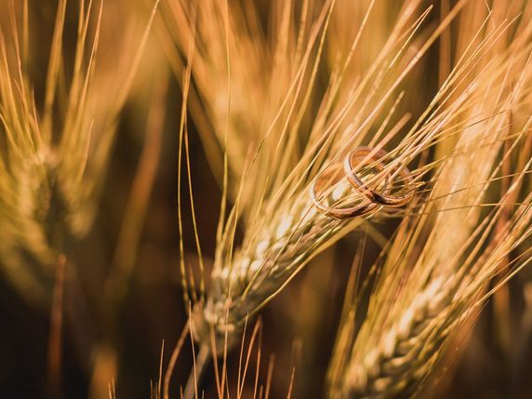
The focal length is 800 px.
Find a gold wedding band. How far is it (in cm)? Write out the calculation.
Location: (331, 209)
Endpoints: (316, 179), (358, 216)
Size in the image = √((358 − 316)² + (216 − 179)²) = 56 px
Real size ≈ 1.7 cm
Distance from the camera = focal length × real size ÷ size in the image = 800 × 1.7 ÷ 56 = 24.3 cm
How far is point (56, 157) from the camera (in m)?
0.31
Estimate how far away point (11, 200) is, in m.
0.31
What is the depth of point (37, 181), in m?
0.30
